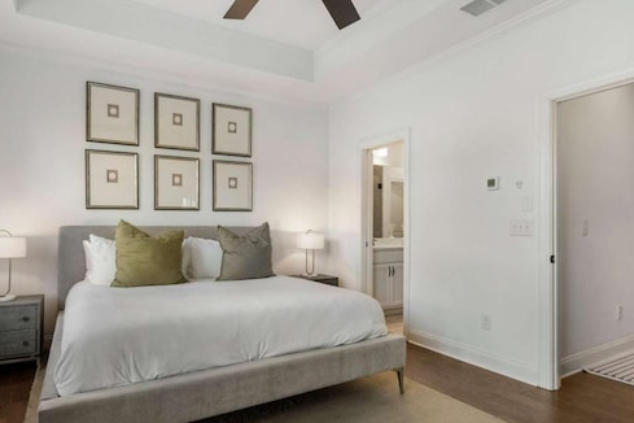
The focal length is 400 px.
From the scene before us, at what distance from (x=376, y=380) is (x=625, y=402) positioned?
164 centimetres

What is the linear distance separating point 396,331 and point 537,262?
1875 mm

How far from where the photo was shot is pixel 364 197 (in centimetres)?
474

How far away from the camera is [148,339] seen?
1.94 meters

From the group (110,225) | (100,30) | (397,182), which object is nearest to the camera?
(100,30)

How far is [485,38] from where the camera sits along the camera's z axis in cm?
340

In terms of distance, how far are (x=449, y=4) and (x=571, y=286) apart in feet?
7.97

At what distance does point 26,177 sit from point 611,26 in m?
4.66

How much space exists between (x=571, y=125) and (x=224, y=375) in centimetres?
327

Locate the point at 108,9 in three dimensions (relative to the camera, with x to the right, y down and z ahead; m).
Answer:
(-1.73, -1.66, 3.28)

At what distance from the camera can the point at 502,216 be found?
3265mm

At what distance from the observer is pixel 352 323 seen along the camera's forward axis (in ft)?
8.59

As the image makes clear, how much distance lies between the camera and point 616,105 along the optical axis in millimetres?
3777

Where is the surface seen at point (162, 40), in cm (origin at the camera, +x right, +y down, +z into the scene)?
(-136, -149, 350)

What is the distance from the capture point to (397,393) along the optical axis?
109 inches

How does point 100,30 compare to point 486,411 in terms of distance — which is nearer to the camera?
point 486,411

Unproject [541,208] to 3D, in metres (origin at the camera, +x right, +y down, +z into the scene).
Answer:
(1.64, -0.02, 2.99)

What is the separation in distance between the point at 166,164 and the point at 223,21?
151cm

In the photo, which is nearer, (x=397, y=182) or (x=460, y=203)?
(x=460, y=203)

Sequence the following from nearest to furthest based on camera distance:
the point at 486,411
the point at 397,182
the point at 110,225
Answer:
the point at 486,411 → the point at 110,225 → the point at 397,182

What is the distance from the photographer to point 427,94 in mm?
3933

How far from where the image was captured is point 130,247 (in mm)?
3184

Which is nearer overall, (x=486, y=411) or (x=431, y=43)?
(x=486, y=411)
